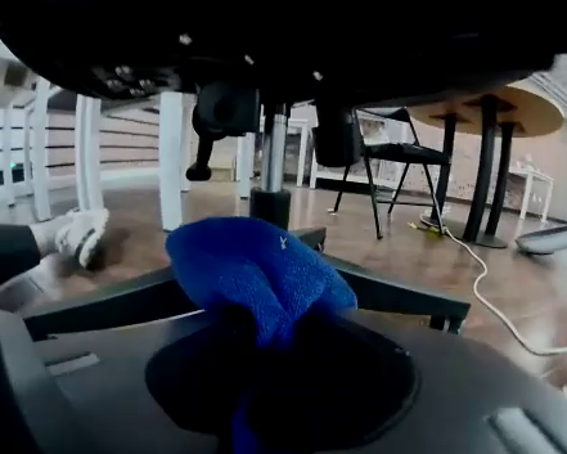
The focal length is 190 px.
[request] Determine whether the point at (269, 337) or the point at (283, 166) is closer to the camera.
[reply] the point at (269, 337)
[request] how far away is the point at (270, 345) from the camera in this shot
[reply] about 3.6 inches
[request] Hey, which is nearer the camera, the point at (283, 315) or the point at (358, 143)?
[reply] the point at (283, 315)
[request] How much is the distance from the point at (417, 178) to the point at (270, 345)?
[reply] about 122.3 inches
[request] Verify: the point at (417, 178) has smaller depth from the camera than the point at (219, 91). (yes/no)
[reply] no
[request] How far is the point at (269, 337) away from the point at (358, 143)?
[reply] about 9.8 inches
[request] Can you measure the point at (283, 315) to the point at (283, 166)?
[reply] about 6.7 inches
